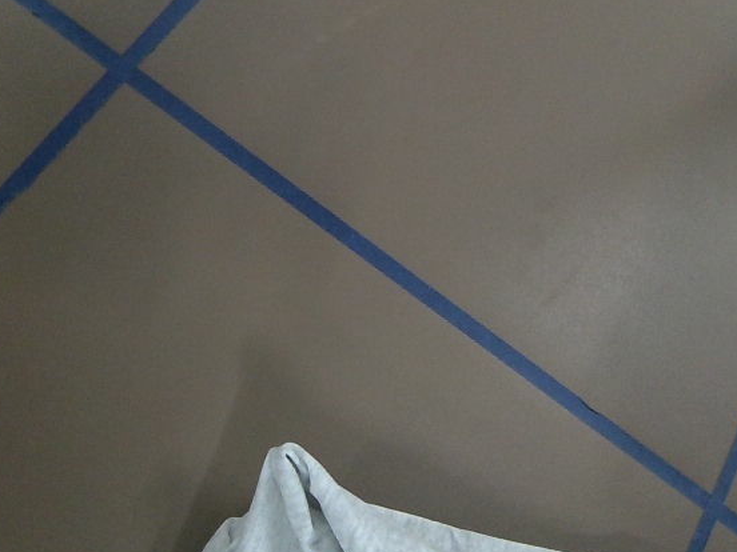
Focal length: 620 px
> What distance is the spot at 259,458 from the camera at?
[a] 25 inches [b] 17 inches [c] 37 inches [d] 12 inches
d
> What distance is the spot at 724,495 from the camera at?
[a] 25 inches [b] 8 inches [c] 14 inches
c
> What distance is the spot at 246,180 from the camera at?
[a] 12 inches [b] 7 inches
a
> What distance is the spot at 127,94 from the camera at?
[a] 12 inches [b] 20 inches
a
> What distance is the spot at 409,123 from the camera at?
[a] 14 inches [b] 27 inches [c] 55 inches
a
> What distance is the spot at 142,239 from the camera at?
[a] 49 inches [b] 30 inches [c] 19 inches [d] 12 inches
d
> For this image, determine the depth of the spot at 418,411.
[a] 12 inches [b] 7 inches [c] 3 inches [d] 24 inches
a
